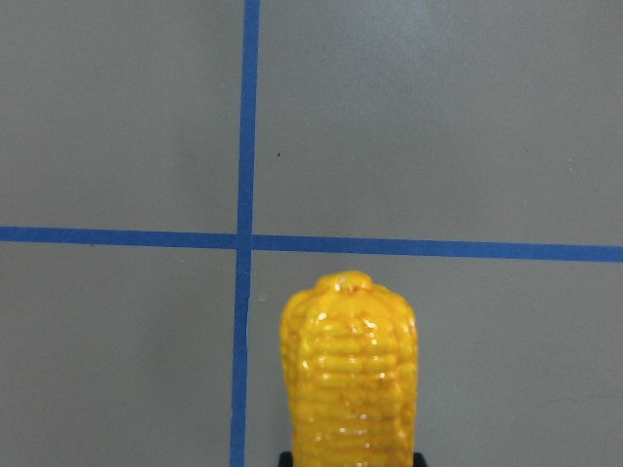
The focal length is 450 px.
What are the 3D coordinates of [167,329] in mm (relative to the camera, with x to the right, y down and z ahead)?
(-96, 65, 299)

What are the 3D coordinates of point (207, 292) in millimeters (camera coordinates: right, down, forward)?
(-69, 40, 297)

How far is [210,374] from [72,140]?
0.180 meters

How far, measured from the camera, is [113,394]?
304 mm

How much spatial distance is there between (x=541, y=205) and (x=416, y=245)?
0.082m

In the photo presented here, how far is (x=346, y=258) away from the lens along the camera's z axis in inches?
11.45

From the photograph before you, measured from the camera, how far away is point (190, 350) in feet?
0.981

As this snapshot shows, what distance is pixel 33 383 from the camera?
0.307 m

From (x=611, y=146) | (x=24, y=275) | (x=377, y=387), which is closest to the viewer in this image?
(x=377, y=387)

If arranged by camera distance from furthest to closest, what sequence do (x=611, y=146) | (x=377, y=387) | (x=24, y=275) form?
(x=24, y=275) → (x=611, y=146) → (x=377, y=387)

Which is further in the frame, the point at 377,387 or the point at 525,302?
the point at 525,302

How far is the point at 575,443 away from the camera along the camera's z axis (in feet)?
0.943

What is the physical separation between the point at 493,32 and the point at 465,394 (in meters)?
0.231

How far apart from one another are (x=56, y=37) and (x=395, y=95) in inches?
8.88

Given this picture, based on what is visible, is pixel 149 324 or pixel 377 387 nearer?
pixel 377 387

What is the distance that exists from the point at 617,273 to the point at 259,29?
27.5cm

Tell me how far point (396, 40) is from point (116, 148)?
19.4cm

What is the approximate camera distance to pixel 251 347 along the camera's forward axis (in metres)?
0.296

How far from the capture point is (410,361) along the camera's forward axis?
139 millimetres

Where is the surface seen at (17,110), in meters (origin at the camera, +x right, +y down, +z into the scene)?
(-0.197, -0.081, 0.299)

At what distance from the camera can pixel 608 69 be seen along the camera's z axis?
277 millimetres

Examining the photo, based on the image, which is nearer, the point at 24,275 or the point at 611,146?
the point at 611,146

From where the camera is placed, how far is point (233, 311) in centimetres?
29.6
